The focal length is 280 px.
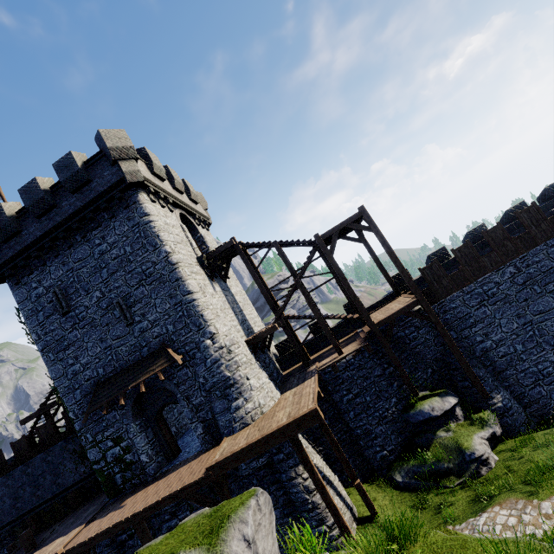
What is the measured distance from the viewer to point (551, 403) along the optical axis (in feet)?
48.9

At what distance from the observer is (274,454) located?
12.7m

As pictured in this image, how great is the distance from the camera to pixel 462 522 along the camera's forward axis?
33.4 ft

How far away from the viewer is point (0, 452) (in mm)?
18547

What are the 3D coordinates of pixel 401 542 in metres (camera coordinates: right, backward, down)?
(2.18, -4.86, 4.66)

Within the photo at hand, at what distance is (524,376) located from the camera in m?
15.2

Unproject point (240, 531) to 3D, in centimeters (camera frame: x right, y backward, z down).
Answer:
(-51, -380, 350)

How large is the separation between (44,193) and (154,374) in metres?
11.4

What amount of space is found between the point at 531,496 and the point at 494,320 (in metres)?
8.71

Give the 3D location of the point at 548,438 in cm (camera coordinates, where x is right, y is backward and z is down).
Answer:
(1169, -1193, 695)

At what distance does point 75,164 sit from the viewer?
14.7 metres

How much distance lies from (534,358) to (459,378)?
13.9ft

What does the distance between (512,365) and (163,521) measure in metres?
20.0

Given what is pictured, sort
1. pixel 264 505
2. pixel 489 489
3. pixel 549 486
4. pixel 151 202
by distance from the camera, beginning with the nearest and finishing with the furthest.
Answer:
pixel 264 505 → pixel 549 486 → pixel 489 489 → pixel 151 202

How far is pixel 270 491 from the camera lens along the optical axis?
12.7 meters

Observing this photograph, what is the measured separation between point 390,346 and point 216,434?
10.6 metres

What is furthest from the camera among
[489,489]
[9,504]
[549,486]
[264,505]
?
[9,504]

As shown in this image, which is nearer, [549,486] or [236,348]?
[549,486]

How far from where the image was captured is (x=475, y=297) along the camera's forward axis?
1570cm

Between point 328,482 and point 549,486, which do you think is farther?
point 328,482

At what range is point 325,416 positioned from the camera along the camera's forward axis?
15.2 metres

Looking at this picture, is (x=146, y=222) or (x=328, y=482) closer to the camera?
(x=328, y=482)

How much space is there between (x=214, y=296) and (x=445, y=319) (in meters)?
13.5
